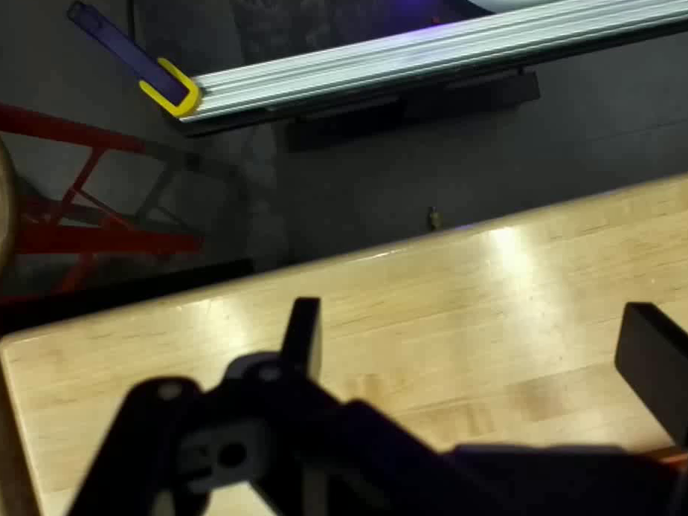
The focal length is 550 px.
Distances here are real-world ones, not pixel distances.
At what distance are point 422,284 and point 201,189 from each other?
1.067 metres

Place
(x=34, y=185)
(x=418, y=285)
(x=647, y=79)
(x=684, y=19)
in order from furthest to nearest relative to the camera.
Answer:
(x=34, y=185)
(x=647, y=79)
(x=684, y=19)
(x=418, y=285)

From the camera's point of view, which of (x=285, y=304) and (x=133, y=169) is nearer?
(x=285, y=304)

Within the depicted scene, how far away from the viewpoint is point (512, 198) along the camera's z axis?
1.267 meters

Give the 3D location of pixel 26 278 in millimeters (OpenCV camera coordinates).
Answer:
(-753, 49, 1341)

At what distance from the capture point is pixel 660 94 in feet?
4.111

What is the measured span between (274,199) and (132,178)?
33.9cm

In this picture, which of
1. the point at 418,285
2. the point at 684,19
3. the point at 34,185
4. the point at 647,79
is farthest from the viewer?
the point at 34,185

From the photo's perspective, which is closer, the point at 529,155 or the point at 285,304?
the point at 285,304

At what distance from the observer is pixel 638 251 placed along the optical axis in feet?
1.049

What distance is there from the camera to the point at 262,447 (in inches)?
4.47

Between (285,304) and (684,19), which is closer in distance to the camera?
(285,304)

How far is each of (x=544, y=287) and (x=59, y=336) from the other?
29.5 cm

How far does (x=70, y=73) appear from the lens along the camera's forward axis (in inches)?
52.04

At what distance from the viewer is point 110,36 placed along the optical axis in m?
0.355

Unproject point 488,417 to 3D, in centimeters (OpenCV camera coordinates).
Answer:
(8.8, 9.8, 32.9)

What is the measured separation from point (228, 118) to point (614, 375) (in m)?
0.321

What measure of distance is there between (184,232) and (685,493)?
131.2cm

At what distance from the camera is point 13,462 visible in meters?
0.363

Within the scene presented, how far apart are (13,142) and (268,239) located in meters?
0.650

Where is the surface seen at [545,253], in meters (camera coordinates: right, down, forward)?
(0.121, -0.003, 0.322)

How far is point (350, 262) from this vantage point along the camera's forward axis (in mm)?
329

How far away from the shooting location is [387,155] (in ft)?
4.176
